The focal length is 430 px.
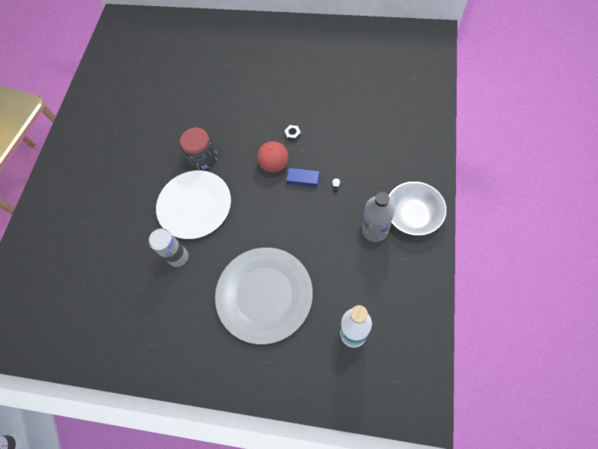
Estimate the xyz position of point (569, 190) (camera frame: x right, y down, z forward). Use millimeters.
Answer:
(1132, -143, 1792)

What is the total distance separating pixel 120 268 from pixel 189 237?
19.1 centimetres

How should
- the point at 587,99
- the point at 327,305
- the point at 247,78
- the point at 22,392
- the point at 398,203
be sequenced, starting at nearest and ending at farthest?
the point at 22,392 < the point at 327,305 < the point at 398,203 < the point at 247,78 < the point at 587,99

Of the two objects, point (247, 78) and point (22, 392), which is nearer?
point (22, 392)

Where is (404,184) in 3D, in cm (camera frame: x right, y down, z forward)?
(26.4, -10.0, 107.4)

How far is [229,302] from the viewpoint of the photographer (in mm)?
1019

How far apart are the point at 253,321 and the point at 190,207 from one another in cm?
35.2

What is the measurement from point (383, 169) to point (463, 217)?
79.4 centimetres

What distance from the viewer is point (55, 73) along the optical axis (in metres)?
2.265

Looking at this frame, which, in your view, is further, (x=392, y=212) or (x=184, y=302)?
(x=184, y=302)

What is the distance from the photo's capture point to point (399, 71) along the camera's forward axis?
4.155 ft

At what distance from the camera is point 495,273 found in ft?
5.503

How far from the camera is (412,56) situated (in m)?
1.285

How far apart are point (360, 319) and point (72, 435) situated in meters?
1.364

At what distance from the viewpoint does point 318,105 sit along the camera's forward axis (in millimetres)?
1240

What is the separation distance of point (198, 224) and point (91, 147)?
0.424m

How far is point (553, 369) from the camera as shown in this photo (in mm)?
1527

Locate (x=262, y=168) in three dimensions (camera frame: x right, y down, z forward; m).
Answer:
(-0.096, -0.149, 1.131)

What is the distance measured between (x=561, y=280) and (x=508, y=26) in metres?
1.325

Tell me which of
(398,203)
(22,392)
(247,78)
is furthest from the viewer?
(247,78)

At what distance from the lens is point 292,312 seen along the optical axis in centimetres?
100.0

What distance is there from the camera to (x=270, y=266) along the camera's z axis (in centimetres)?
105.2
